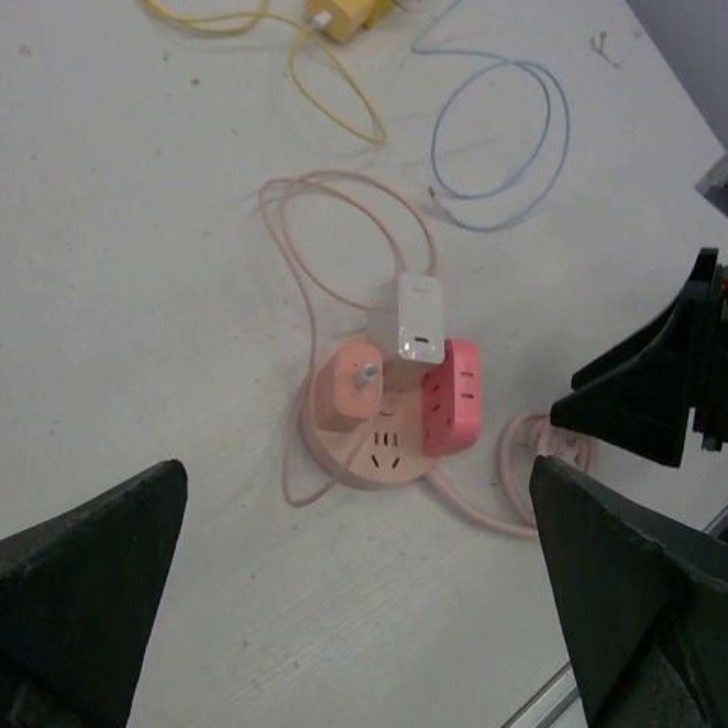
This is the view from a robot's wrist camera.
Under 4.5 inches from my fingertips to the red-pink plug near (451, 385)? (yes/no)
No
